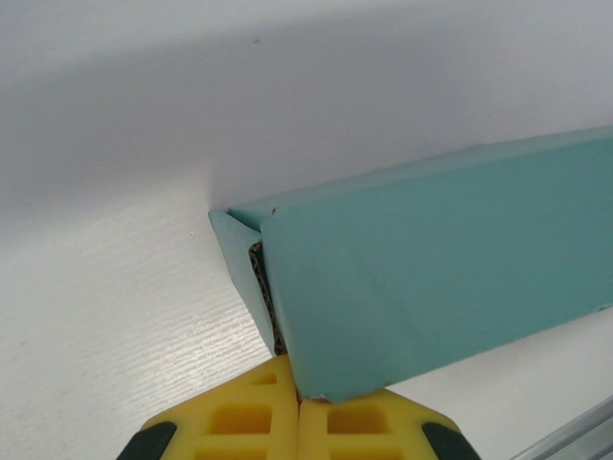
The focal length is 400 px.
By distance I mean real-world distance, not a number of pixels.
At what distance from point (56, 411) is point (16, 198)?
92mm

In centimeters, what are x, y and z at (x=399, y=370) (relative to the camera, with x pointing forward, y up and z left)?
(7.4, -2.6, -1.7)

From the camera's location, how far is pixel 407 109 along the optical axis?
194 mm

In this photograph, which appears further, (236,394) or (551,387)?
(551,387)

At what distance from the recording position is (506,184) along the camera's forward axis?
0.085 metres

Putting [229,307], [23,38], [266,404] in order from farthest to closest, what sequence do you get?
[229,307], [23,38], [266,404]

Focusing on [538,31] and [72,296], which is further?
[538,31]

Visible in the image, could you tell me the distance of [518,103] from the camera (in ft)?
0.711

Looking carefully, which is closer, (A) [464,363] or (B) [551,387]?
(A) [464,363]

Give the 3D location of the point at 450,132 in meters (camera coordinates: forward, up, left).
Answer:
(0.205, 0.051, -0.075)

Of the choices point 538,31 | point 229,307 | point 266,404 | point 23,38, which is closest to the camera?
point 266,404

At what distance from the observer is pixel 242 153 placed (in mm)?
171

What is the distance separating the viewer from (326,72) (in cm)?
17.7

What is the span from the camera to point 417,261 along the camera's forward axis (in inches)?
3.03

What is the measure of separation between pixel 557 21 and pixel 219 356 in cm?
24.9

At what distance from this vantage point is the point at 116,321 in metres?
0.166

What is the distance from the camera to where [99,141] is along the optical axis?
152 mm

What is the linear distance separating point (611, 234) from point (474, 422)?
0.208 meters

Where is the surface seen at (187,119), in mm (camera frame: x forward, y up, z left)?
(161, 46, 49)

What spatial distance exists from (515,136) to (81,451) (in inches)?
10.57

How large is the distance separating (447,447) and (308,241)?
39 millimetres

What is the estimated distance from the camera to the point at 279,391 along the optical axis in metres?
0.074

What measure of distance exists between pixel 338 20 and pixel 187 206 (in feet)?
0.346
